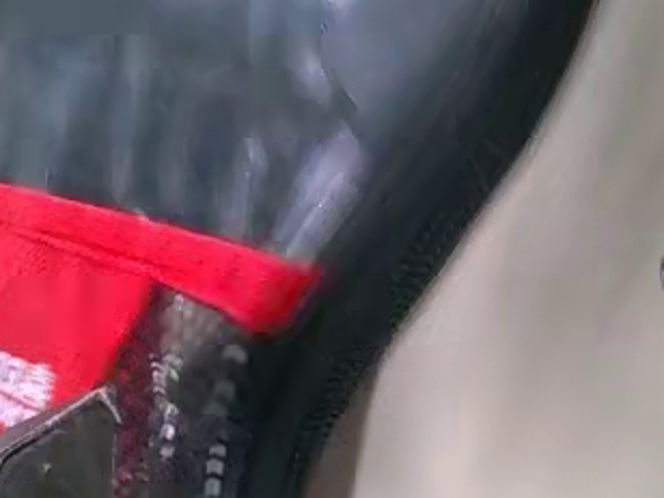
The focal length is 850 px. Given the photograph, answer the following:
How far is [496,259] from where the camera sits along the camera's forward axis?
0.454 feet

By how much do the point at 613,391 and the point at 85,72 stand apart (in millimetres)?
109

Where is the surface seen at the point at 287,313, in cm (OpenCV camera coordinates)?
(-0.7, 1.0, 12.5)

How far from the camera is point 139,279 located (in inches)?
5.54

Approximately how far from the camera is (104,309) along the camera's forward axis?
14.4cm

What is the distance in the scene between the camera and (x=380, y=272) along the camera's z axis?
129 millimetres

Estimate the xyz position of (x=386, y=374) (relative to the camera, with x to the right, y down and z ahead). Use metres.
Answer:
(0.009, 0.021, 0.144)

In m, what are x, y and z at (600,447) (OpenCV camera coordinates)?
(0.039, 0.029, 0.123)

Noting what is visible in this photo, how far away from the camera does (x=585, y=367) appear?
12.7 centimetres

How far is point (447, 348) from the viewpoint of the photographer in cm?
14.0

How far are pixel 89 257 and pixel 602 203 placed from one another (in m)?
0.086

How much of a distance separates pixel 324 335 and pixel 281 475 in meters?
0.024

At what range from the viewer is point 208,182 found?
13.8cm

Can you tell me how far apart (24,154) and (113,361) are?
5.0 cm

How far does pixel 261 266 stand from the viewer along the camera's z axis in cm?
12.7

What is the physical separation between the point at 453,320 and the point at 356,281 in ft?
0.072

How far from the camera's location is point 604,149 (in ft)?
0.433
